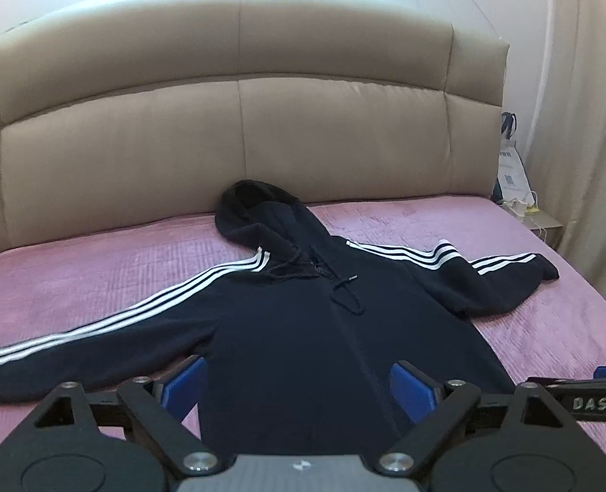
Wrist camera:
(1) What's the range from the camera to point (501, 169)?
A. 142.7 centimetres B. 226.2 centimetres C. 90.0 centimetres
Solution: A
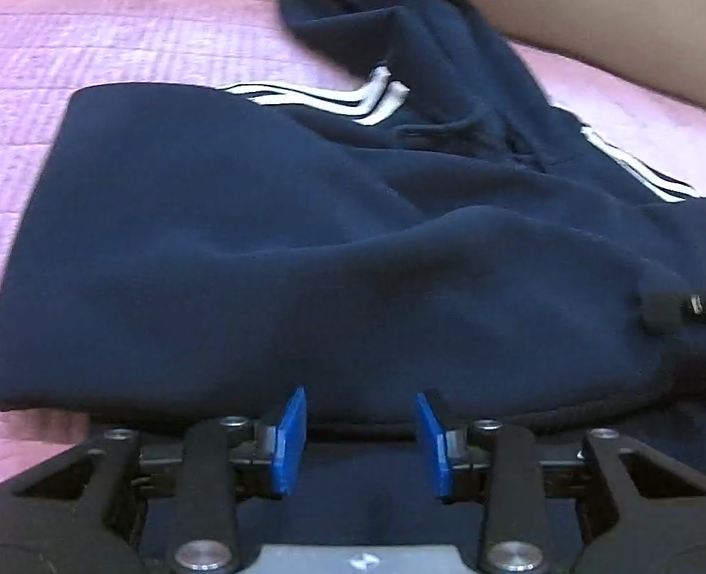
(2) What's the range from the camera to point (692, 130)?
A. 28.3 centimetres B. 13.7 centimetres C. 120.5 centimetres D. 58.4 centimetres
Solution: D
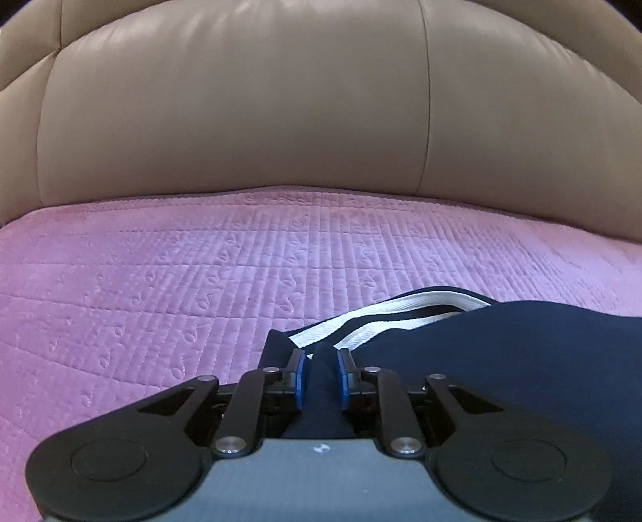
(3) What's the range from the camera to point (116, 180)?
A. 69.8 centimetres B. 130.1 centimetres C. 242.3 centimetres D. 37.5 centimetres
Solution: D
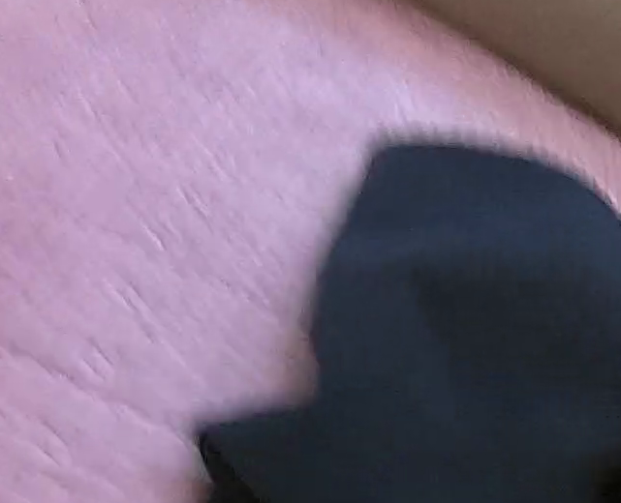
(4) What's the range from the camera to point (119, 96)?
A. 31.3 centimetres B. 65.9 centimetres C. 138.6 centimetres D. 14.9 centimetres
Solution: A
